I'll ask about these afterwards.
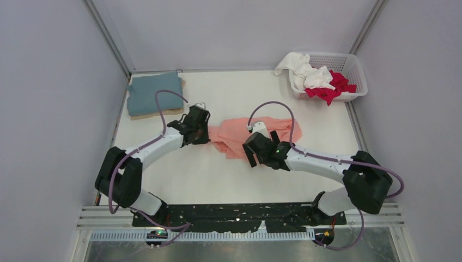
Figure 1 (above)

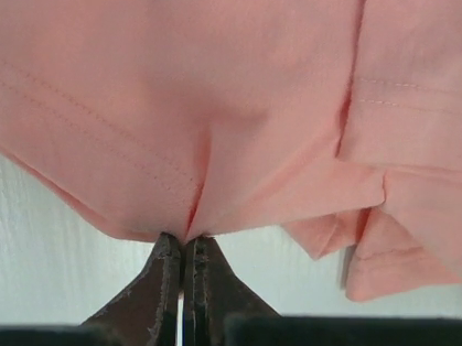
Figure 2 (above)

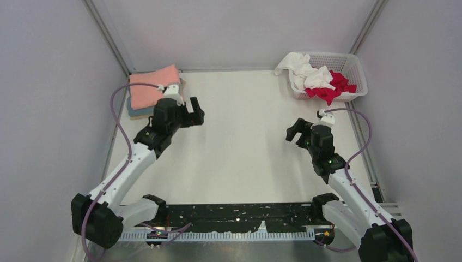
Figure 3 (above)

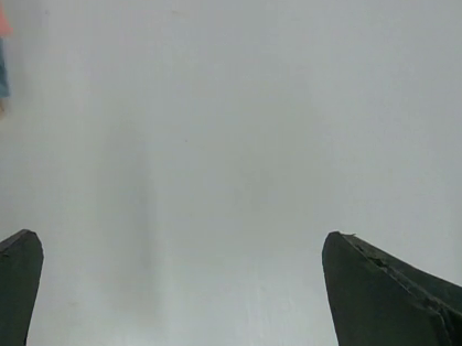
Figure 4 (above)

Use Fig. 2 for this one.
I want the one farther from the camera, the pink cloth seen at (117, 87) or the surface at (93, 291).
The surface at (93, 291) is the farther one.

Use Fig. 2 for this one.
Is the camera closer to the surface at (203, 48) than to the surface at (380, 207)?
Yes.

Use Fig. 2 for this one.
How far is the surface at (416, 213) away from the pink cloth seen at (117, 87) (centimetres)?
13.0 centimetres

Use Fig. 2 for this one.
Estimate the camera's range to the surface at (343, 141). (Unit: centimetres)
The camera is 17.1 centimetres from the surface at (343, 141).

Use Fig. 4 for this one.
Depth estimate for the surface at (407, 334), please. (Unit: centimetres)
Approximately 9.6 centimetres.

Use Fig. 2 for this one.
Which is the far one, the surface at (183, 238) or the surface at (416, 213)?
The surface at (416, 213), I'd say.

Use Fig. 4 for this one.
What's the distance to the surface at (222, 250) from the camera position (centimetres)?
It's roughly 37.8 centimetres from the lens.

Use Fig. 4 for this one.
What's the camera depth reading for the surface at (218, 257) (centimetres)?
Maybe 37.6 centimetres.

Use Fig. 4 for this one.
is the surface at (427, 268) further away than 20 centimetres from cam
Yes.

